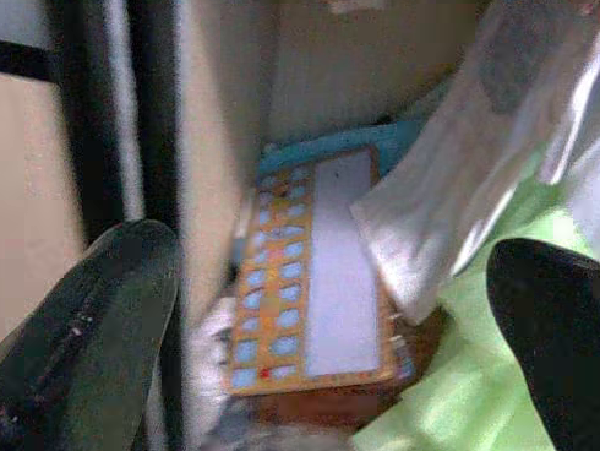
Operator: Which has more distance from the camera: the spot at pixel [369, 379] or the spot at pixel [101, 389]?
Robot: Looks like the spot at pixel [369, 379].
Operator: Camera-to-spot at pixel [41, 34] range (centimetres)?
Robot: Somewhere near 30.2cm.
Operator: Determine the distance from the spot at pixel [30, 118] to the spot at pixel [514, 43]. Measure in centimetres.
Robot: 47.2cm or so.
Operator: what depth is the spot at pixel [205, 322] at
Measure in centimetres.
Robot: Roughly 66.7cm from the viewpoint.
